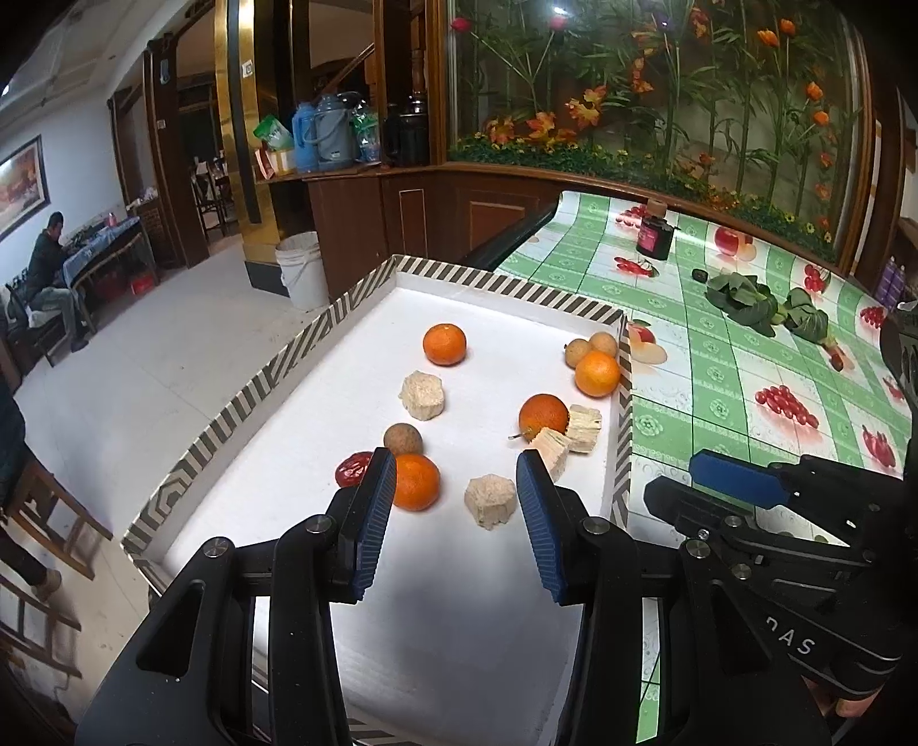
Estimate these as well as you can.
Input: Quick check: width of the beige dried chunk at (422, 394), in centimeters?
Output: 2.8
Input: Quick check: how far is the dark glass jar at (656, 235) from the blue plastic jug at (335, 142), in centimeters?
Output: 135.8
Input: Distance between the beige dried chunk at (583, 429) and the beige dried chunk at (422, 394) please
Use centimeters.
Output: 10.2
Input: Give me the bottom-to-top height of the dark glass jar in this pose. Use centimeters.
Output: 8.4
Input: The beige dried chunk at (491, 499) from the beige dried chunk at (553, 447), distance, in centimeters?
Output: 4.4
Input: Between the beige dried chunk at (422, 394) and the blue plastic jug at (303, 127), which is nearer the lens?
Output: beige dried chunk
